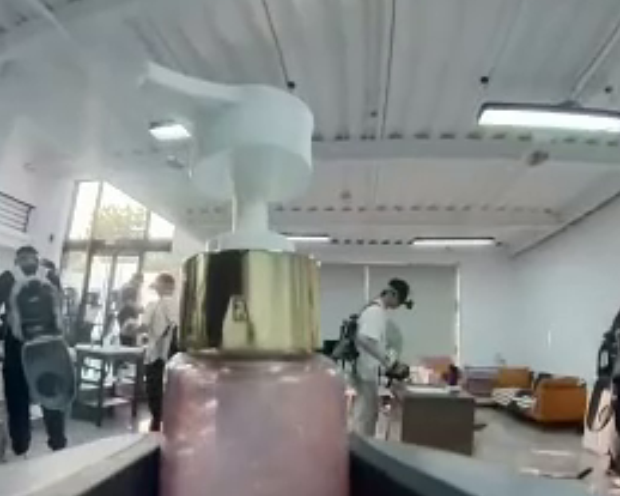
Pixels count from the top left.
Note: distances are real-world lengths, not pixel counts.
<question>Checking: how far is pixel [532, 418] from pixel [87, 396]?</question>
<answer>5.89 meters.</answer>
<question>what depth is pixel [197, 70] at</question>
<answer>2.50 meters.</answer>
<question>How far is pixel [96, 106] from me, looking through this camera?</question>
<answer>2.79 meters.</answer>
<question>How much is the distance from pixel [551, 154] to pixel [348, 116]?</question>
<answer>2.06 meters.</answer>
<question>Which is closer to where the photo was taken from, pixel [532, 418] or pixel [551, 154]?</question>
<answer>Pixel [551, 154].</answer>
